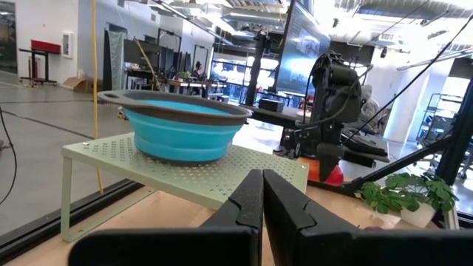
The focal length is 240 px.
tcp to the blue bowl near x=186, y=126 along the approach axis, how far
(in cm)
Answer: 18 cm
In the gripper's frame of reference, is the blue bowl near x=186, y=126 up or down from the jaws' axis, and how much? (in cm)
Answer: 3 cm down
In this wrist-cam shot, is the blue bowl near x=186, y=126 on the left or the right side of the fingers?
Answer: left
